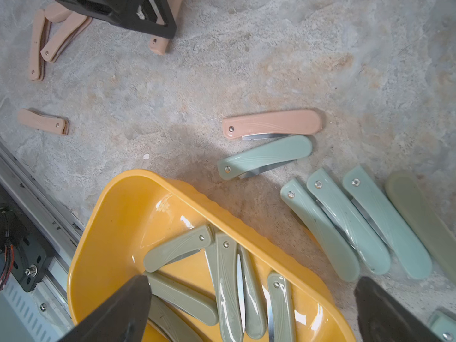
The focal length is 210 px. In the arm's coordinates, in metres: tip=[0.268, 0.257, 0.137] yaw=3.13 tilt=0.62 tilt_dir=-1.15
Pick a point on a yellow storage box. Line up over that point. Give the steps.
Yellow storage box: at (109, 225)
Spot straight below the gripper: (287, 228)
Error right in the picture ≈ -0.174 m
Error up in the picture ≈ 0.001 m
Picture right, in the arm's axes = (cos(yaw), sin(yaw)) = (cos(3.13), sin(3.13)) = (-1.000, 0.012)
Picture up, in the arm's axes = (-sin(yaw), cos(yaw)) = (-0.012, -1.000)
Move = error right * picture right + error up * picture up = -0.174 * (-1.000, 0.012) + 0.001 * (-0.012, -1.000) = (0.174, -0.003) m
New position = tip + move = (0.268, 0.257) + (0.174, -0.003) = (0.442, 0.254) m
Length of the move = sqrt(0.174^2 + (-0.003)^2) = 0.174 m
Lined up already (within 0.02 m)? 0.174 >= 0.02, so no
